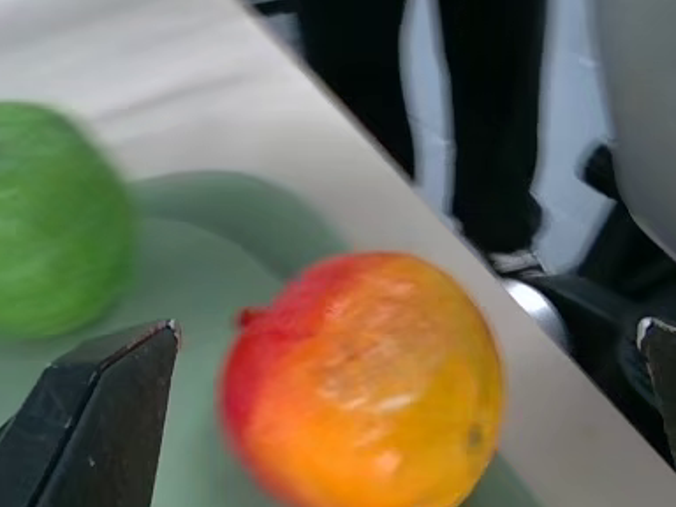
Operator: pixel <108, 372> vs pixel <238, 22>, which is further away
[A] pixel <238, 22> [B] pixel <108, 372>
Robot: A
Operator: Distance between pixel <402, 333> and pixel <238, 22> please
[A] 19.0 centimetres [B] 42.9 centimetres [C] 28.5 centimetres [D] 12.6 centimetres
Robot: C
Operator: In the actual world, pixel <227, 374> is how far from pixel <108, 372>?
[A] 10.4 centimetres [B] 6.9 centimetres
Robot: B
Operator: Calculate the distance from pixel <240, 367> to pixel <567, 412>.
[A] 6.1 centimetres [B] 9.8 centimetres
Robot: B
Operator: Compute the depth of pixel <129, 338> in camera coordinates.
[A] 9.1 centimetres [B] 5.6 centimetres
Robot: A
Operator: please estimate depth for pixel <402, 333>
[A] 6.4 centimetres [B] 3.0 centimetres [C] 1.4 centimetres [D] 13.8 centimetres
Robot: D
Operator: From where this photo was taken, how far away is pixel <227, 374>?
[A] 21.2 centimetres [B] 14.6 centimetres
Robot: B
Operator: What distance is pixel <240, 367> from the camera at?
[A] 6.7 centimetres [B] 14.3 centimetres [C] 3.1 centimetres [D] 30.4 centimetres
Robot: B
